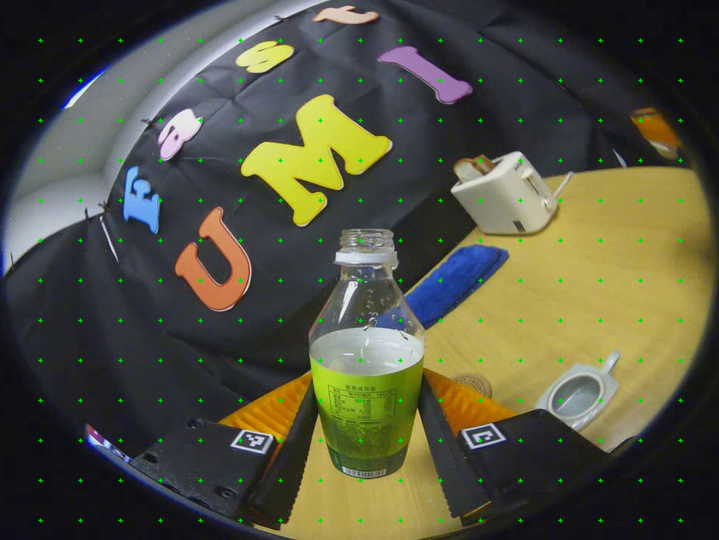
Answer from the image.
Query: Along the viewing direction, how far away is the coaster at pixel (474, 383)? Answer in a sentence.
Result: The camera is 23.2 cm from the coaster at pixel (474, 383).
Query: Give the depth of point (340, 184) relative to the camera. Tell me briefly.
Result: About 55.7 cm from the camera.
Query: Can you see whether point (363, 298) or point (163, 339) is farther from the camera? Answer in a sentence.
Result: Point (163, 339) lies farther out.
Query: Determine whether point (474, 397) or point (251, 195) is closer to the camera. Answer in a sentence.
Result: Pretty sure it's point (474, 397).
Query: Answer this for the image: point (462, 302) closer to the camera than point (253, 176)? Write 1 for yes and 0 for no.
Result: 1
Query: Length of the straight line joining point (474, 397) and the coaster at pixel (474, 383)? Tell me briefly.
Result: Roughly 18.0 cm.
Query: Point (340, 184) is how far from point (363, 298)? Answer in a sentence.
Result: It's about 52.2 cm.
